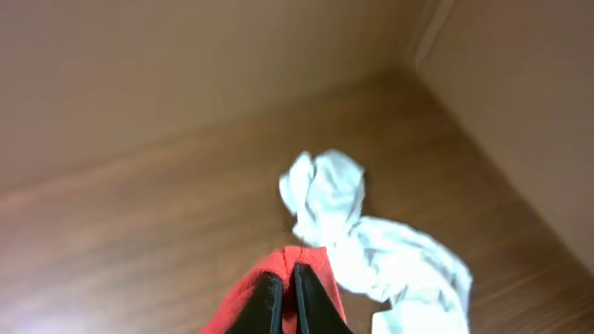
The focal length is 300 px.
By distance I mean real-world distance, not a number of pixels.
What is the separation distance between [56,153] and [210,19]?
0.398m

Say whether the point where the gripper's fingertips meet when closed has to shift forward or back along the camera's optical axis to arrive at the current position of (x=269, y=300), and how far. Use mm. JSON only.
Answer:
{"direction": "back", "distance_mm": 28}

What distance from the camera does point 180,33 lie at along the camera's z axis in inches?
18.28

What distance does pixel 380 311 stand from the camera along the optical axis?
477 millimetres

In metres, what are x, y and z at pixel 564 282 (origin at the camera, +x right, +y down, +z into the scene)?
(0.442, 0.191, 0.488)

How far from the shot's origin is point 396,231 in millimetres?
511

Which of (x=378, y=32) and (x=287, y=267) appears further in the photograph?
(x=378, y=32)

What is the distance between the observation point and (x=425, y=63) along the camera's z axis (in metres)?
0.705

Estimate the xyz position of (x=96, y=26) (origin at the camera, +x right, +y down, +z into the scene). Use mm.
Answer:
(-272, -192, 410)

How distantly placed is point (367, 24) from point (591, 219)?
1.650 ft

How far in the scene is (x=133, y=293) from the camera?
50.4 centimetres

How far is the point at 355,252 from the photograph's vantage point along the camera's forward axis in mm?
458

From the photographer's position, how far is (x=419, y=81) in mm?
736

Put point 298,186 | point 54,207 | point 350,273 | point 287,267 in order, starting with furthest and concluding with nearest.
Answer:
point 54,207 > point 298,186 > point 350,273 > point 287,267

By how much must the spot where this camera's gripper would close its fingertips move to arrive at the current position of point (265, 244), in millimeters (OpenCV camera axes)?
(-51, 106, 445)

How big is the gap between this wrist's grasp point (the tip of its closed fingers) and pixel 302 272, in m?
0.014

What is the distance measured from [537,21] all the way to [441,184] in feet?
0.986

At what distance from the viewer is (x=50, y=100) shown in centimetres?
47.6

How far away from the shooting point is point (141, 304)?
49.4cm

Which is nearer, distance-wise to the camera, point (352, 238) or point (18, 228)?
point (352, 238)

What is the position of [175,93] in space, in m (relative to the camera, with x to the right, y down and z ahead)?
(-0.220, -0.135, 0.557)

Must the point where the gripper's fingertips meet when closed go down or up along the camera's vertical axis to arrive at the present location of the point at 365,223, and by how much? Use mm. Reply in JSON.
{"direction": "down", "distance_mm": 61}

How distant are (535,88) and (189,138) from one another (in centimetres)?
65.8

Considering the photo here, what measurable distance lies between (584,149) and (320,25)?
1.532 feet

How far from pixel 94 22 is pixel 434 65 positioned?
652mm

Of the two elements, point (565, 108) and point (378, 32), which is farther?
point (378, 32)

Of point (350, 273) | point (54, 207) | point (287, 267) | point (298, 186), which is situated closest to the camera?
point (287, 267)
